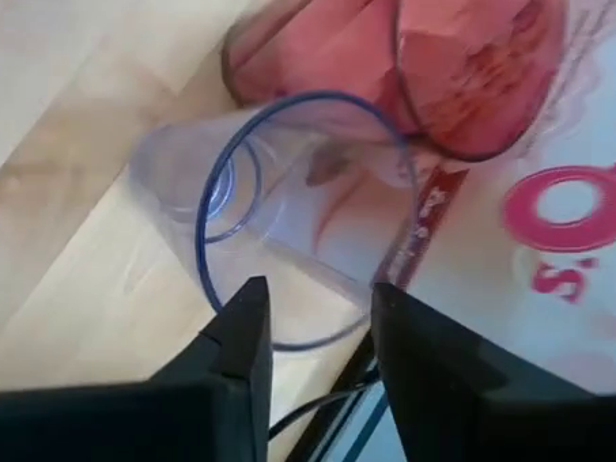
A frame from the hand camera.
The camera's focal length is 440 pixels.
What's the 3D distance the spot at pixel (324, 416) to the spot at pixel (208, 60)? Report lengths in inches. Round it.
11in.
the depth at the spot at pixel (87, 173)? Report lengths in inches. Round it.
9in.
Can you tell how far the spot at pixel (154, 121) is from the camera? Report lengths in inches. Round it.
9in.
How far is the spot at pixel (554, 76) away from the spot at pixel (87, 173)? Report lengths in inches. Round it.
9in.
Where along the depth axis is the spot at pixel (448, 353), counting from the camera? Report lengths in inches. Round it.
3in.
